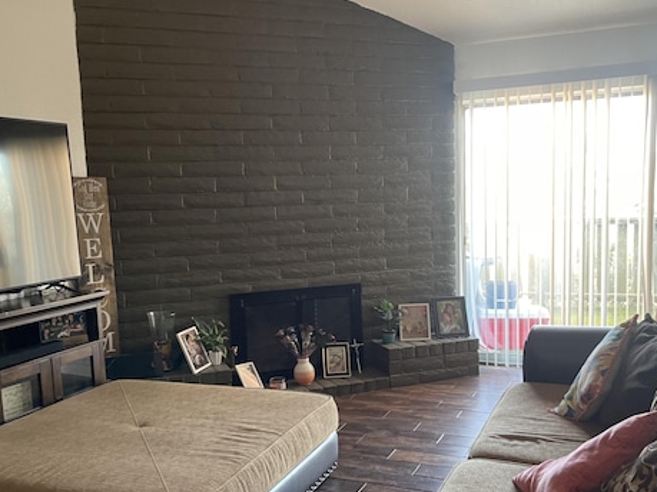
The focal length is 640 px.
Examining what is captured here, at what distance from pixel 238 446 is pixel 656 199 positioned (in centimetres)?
350

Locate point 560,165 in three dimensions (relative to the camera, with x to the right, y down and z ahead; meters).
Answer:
(1.66, -0.58, 4.57)

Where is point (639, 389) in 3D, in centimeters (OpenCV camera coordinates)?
(108, 50, 219)

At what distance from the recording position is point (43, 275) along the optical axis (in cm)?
320

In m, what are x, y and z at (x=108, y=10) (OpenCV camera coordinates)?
(-1.31, -1.40, 3.85)

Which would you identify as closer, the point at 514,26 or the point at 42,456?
the point at 42,456

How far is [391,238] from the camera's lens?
15.2ft

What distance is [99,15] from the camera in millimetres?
3837

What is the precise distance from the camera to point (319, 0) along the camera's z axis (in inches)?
171

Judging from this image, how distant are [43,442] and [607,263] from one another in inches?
147

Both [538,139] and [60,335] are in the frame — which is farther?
[538,139]

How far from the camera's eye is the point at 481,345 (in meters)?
4.86

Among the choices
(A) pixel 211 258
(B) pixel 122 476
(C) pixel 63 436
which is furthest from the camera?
(A) pixel 211 258

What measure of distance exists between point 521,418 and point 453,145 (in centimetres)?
272

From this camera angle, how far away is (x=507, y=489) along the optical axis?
1.87m

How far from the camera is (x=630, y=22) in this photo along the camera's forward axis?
14.0 feet

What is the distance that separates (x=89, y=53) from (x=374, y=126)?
1.91m

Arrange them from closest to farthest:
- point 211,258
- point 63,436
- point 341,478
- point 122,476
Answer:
point 122,476, point 63,436, point 341,478, point 211,258

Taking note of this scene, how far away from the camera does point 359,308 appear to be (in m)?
4.52

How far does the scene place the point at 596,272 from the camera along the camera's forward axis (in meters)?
4.52

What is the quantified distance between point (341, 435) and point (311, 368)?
2.60 feet

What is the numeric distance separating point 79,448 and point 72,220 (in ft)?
4.74

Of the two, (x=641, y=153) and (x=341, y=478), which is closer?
(x=341, y=478)
